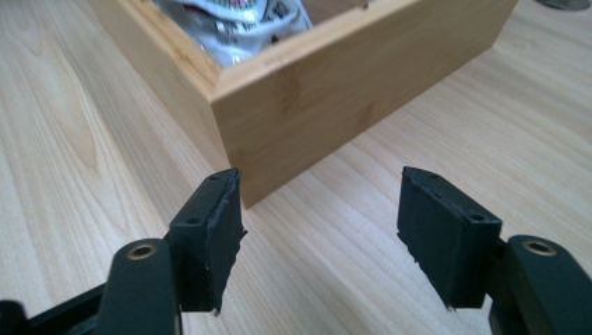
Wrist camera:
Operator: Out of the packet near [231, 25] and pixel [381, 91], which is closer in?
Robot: The packet near [231, 25].
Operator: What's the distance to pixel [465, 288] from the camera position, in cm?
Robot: 7.3 cm.
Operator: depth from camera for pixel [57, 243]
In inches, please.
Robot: 5.8 in.
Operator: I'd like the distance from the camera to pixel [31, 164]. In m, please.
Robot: 0.177 m.
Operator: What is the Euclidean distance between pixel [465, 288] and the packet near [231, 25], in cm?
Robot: 13.6 cm.
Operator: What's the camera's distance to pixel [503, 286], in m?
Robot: 0.066 m.
